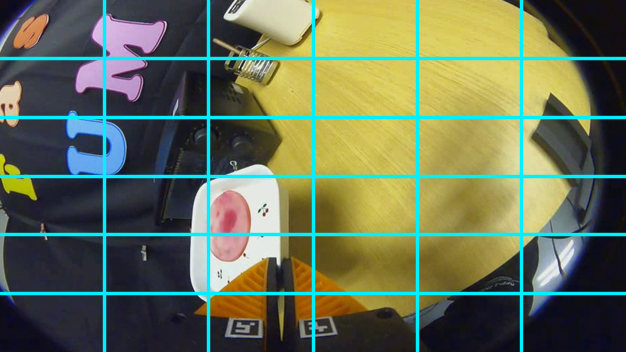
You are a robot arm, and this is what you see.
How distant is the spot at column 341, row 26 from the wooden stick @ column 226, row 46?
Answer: A straight line from the wooden stick @ column 226, row 46 to the spot at column 341, row 26 would be 0.296 m long.
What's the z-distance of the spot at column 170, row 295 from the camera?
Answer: The distance from the camera to the spot at column 170, row 295 comes out to 0.700 m.
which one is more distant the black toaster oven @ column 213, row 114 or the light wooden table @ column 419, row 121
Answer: Of the black toaster oven @ column 213, row 114 and the light wooden table @ column 419, row 121, the camera is farther from the black toaster oven.
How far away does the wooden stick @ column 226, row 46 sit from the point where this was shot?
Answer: Relative to the camera, the wooden stick @ column 226, row 46 sits at a depth of 0.426 m.
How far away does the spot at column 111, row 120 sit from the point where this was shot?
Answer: From where the picture was taken, the spot at column 111, row 120 is about 0.551 m away.
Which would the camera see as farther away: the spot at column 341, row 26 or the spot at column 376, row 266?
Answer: Between the spot at column 341, row 26 and the spot at column 376, row 266, the greater distance from the camera belongs to the spot at column 341, row 26.
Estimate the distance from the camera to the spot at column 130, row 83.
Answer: The distance from the camera to the spot at column 130, row 83 comes out to 0.514 m.
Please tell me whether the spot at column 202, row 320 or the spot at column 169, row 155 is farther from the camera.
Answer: Comparing how far the spot at column 202, row 320 and the spot at column 169, row 155 are from the camera, the farther is the spot at column 169, row 155.
